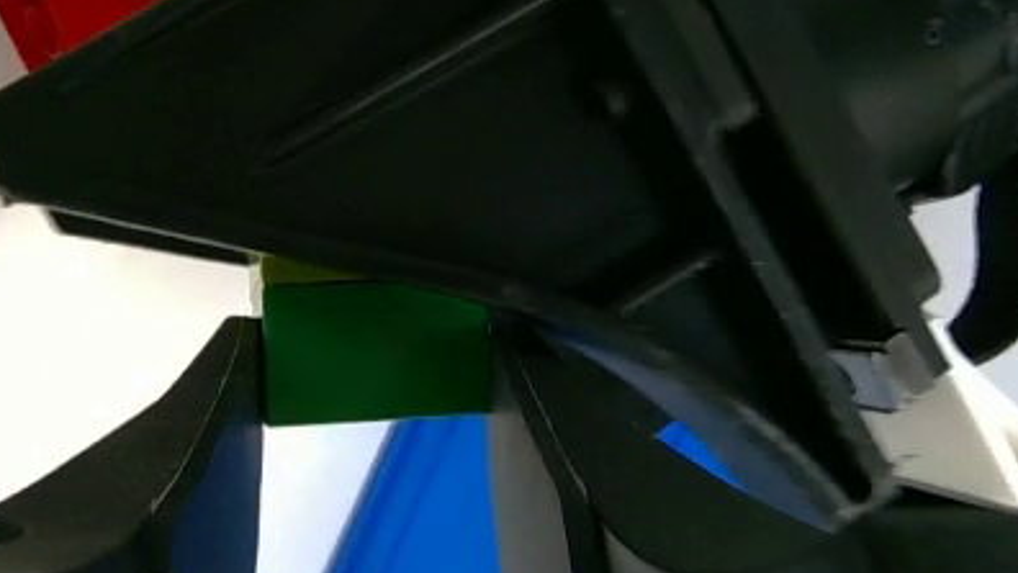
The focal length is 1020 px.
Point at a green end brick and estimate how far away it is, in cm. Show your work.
Pixel: (358, 350)
Edge pixels: (265, 356), (489, 346)
Apparent size = sqrt((489 - 265)^2 + (356 - 346)^2) = 224 px
Actual size: about 3.0 cm
Distance = focal length * actual size / apparent size = 1020 * 3.0 / 224 = 13.7 cm
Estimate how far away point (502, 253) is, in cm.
12.6
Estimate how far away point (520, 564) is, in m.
0.110
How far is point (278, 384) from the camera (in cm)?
13.3
